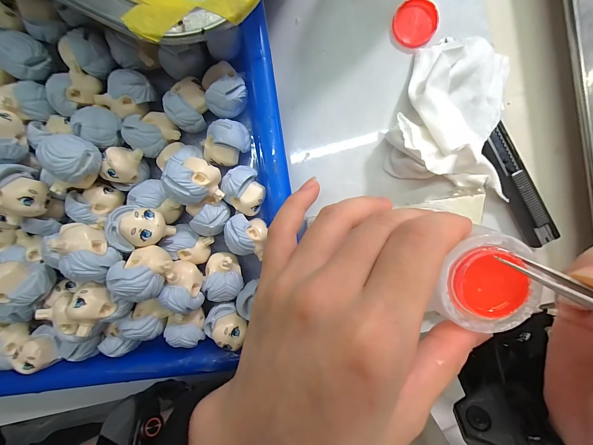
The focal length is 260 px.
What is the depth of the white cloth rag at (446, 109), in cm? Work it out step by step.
Opposite edges: (459, 40), (459, 187)
Physical span ≈ 8.4 cm
Span in pixels = 187 − 40 = 147 px
Distance = focal length × physical span / span in pixels = 260 × 8.4 / 147 = 14.9 cm
